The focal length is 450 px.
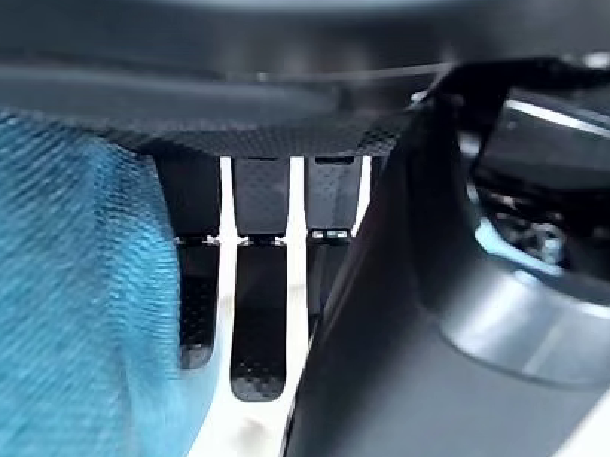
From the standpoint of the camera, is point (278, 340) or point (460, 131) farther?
point (278, 340)

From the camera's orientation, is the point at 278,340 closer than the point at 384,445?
No

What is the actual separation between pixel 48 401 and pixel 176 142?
0.05 m

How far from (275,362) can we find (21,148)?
0.08 metres

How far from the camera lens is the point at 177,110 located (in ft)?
0.20

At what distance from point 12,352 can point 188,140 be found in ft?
0.14

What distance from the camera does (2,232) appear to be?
63 millimetres

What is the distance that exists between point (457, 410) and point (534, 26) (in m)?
0.05

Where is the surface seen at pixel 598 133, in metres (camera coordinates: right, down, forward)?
(0.036, -0.012, 0.054)

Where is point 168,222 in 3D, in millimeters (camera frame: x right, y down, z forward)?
(-34, -2, 112)

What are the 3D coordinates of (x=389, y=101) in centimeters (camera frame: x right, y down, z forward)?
(1.2, -1.7, 6.1)

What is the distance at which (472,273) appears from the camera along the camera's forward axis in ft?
0.17

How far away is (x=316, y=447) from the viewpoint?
0.235 ft

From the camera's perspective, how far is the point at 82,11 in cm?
4.8

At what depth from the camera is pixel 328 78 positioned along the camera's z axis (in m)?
0.05

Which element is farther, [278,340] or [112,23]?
[278,340]

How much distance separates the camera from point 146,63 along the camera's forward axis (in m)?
0.05

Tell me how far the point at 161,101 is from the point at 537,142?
0.05 metres

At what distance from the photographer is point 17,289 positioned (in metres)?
0.06

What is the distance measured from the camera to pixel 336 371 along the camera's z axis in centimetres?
6.7

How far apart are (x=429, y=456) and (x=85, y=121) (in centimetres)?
6.6
